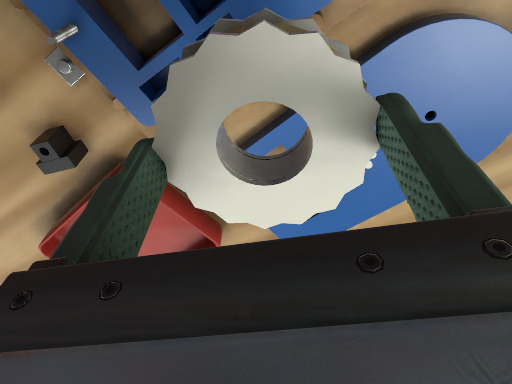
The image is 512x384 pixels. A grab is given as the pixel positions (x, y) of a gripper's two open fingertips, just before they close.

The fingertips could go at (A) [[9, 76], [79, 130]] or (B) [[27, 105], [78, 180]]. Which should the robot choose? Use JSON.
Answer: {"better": "B", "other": "slips"}

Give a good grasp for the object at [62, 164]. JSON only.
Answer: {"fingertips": [[30, 121], [93, 167]]}

